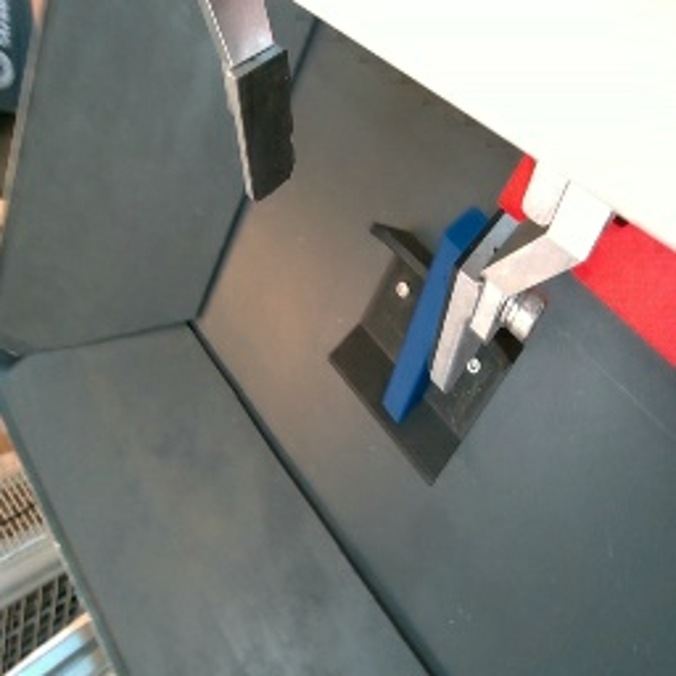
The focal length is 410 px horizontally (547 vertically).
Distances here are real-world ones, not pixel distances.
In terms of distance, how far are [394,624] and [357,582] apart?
0.047 meters

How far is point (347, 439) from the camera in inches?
16.08

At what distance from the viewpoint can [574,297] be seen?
301mm

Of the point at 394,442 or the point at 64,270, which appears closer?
the point at 394,442

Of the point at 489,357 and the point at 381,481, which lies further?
the point at 381,481

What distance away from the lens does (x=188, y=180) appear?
43.0cm

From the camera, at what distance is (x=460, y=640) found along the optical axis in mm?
365

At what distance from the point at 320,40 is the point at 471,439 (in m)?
0.308

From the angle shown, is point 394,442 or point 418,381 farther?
point 394,442

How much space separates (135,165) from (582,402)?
0.436 metres

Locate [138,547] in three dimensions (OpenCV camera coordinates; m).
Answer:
(-0.192, 0.158, 0.410)

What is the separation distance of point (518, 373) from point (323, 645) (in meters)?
0.254

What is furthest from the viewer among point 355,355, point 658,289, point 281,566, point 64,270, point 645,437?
point 64,270

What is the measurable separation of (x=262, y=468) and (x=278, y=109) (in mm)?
338

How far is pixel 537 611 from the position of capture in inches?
13.01

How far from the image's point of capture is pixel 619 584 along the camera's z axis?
11.84 inches

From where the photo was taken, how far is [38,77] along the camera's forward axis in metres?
0.379

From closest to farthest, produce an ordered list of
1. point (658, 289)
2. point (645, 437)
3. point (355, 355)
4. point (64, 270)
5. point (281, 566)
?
1. point (658, 289)
2. point (645, 437)
3. point (355, 355)
4. point (281, 566)
5. point (64, 270)

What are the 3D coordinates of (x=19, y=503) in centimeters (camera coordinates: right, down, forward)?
(-91.8, 36.7, 120.6)

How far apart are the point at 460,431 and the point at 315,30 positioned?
310mm

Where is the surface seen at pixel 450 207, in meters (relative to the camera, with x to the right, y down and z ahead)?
(0.100, -0.081, 0.342)

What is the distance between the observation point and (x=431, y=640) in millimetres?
379

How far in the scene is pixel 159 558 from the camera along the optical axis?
407 millimetres
